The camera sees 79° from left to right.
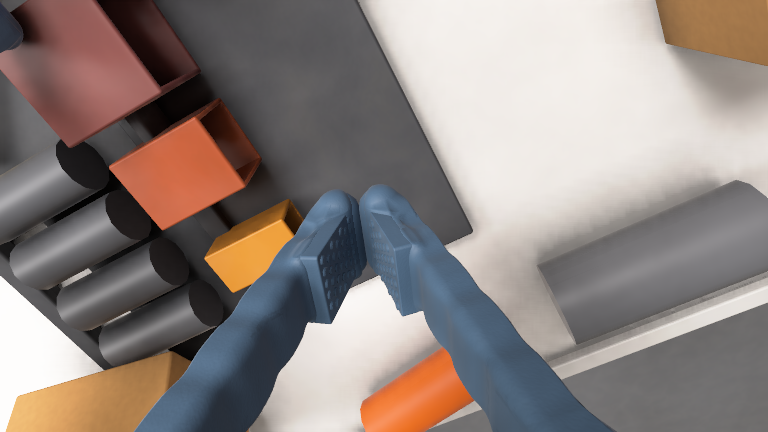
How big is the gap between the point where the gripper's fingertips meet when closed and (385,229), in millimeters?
33

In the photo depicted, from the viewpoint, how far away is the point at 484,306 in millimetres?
109

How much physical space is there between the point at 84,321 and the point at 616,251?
0.360m

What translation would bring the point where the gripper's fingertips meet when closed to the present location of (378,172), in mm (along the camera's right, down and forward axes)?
(4, -32, 134)

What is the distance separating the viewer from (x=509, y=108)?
0.999 feet

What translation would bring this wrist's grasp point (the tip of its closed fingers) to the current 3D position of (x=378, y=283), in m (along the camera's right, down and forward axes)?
(0.003, 0.049, 0.188)

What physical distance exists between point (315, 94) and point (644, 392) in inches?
64.03

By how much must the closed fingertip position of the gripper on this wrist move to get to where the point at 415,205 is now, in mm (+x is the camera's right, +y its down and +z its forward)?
(29, -10, 146)

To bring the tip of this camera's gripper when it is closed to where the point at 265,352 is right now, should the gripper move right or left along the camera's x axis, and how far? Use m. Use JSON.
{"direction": "left", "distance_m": 0.022}

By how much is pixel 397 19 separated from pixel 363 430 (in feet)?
1.175

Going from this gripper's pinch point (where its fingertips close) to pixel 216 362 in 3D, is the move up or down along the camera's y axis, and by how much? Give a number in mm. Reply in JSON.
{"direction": "down", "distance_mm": 29}

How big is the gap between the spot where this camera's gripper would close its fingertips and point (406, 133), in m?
0.136

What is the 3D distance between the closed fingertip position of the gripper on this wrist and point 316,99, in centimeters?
13.8

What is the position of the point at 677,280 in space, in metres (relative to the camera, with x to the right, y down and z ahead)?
(0.185, 0.041, 0.295)

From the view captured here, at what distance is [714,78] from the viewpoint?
29.9cm

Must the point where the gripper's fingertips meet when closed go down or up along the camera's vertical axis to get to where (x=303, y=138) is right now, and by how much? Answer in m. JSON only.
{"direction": "up", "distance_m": 0.053}

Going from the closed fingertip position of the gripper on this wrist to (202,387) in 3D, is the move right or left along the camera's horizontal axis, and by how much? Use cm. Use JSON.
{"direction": "left", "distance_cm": 3.0}

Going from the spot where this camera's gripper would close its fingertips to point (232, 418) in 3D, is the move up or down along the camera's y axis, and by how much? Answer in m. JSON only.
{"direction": "down", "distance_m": 0.042}

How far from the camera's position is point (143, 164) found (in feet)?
0.841

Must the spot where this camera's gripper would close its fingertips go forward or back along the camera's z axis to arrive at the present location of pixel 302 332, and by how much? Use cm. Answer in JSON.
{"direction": "back", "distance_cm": 4.1}
